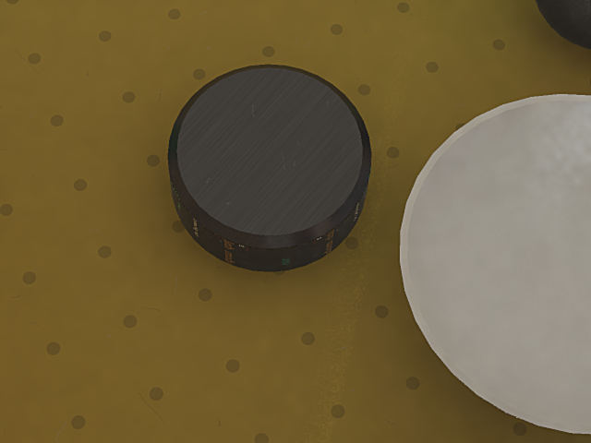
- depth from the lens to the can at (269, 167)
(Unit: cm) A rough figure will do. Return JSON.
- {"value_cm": 58}
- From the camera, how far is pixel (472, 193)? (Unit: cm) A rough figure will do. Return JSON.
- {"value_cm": 60}
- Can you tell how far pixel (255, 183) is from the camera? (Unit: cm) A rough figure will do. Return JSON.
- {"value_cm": 58}
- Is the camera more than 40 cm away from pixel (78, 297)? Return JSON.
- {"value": true}
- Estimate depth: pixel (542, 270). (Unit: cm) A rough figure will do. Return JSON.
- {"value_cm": 60}
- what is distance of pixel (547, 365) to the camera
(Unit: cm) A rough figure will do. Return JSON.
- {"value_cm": 58}
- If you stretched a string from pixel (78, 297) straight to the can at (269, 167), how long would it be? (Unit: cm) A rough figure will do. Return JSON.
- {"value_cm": 10}
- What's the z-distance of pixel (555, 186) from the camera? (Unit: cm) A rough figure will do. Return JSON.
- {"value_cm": 61}
